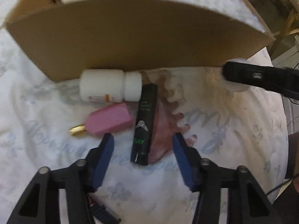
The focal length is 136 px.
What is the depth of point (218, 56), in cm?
14.2
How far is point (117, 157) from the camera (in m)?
0.12
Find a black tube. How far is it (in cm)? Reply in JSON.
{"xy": [144, 123], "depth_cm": 12.4}
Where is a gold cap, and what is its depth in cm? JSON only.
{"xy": [77, 130], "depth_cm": 11.8}
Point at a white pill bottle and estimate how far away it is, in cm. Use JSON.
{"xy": [110, 88], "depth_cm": 11.9}
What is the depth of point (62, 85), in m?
0.13
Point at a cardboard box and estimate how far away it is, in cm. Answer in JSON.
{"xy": [133, 40], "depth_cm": 9.8}
